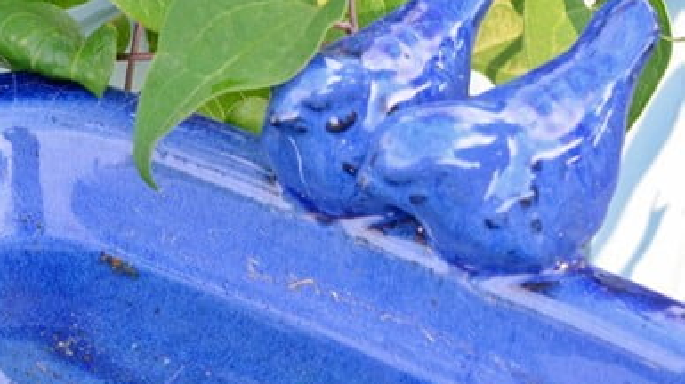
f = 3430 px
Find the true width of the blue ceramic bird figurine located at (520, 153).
Around 5.4 cm, I'd say.
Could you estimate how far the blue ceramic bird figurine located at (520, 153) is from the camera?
Its depth is about 100.6 cm.
